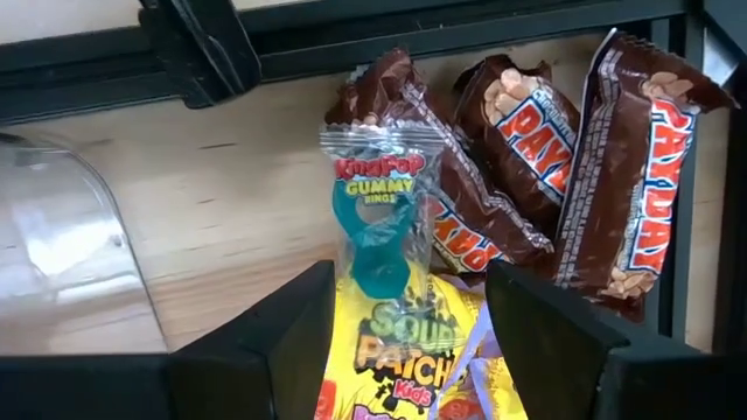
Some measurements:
how far away is the yellow packet at [397, 343] from the camera in this shot
a. 23.6 cm
b. 41.4 cm
c. 72.8 cm
d. 13.4 cm

d.

From the camera's perspective on the wrist, up or down to point at the yellow packet at [397, 343]?
a. up
b. down

b.

What side-to-side motion aligns the claw with the yellow packet at [397, 343]? Report lengths in centimetres.

left by 0.5 cm

